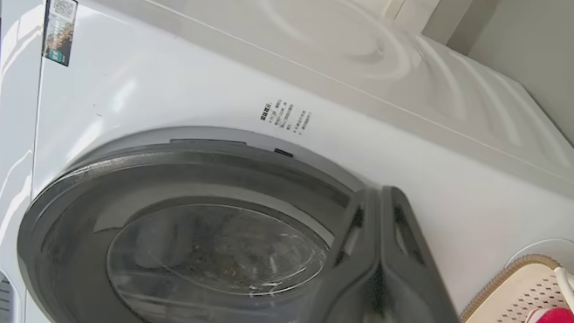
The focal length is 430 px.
Looking through the camera, the point at x=163, y=17 is about 436 mm away.
In the depth comparison of the point at x=488, y=252 and the point at x=310, y=162, the closer one is the point at x=310, y=162.
For the point at x=498, y=35 versus the point at x=223, y=185, the deeper object is the point at x=498, y=35.
The point at x=366, y=79 has a depth from the camera of 517 mm.
The distance from the camera to the point at x=159, y=203 is 512 mm.
